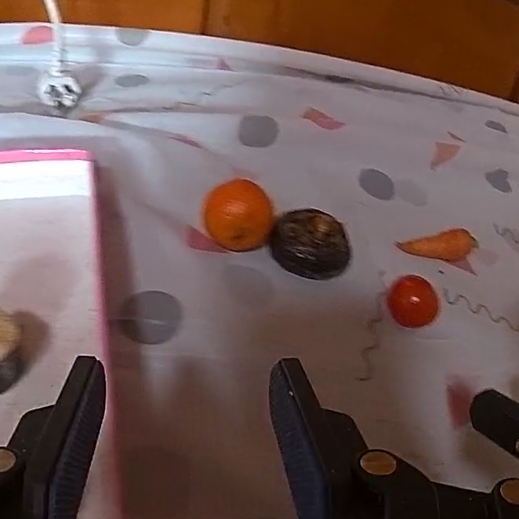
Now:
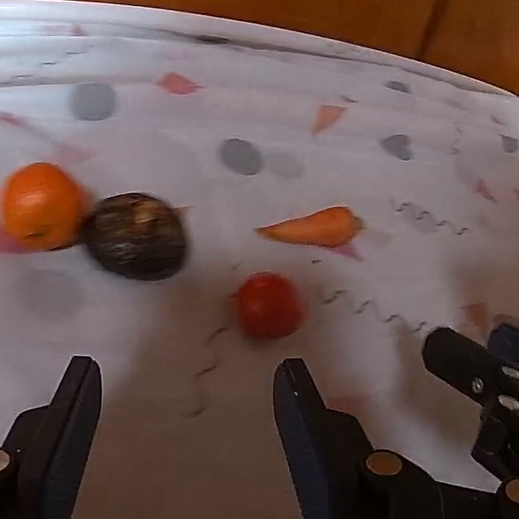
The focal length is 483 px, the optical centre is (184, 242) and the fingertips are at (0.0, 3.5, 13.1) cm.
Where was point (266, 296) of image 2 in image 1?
[413, 294]
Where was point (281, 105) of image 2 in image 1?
[405, 142]
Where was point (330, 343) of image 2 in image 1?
[455, 335]
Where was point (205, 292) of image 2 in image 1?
[363, 290]
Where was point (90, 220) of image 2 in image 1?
[275, 228]
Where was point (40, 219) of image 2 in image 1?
[242, 224]
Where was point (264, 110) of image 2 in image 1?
[393, 145]
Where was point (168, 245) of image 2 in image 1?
[338, 251]
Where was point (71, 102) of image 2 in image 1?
[238, 130]
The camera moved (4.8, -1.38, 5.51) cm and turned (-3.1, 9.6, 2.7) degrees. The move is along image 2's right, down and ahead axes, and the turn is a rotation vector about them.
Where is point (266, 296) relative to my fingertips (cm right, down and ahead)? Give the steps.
Same point in image 1: (413, 294)
Lens distortion: too large to triangulate
Depth by eye ≈ 19.8 cm
Right of the camera = (x − centre x) × depth / focal length = (266 − 184) × 19.8 / 483 = 3.4 cm
Down from the camera = (y − centre y) × depth / focal length = (296 − 242) × 19.8 / 483 = 2.2 cm
Offset = (right, down, depth) − fingertips = (3.4, 2.2, 19.8) − (0.0, 3.5, 13.1) = (3.4, -1.3, 6.7) cm
Is that point where the fingertips would close? no
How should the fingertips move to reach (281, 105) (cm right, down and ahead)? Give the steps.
Same point in image 1: (405, 142)
Lens distortion: too large to triangulate
Depth by eye ≈ 31.3 cm
Right of the camera ≈ 6.6 cm
Down from the camera ≈ -9.3 cm
Offset = (right, down, depth) − fingertips = (6.6, -9.3, 31.3) − (0.0, 3.5, 13.1) = (6.6, -12.8, 18.2) cm
Is that point where the fingertips would close? no
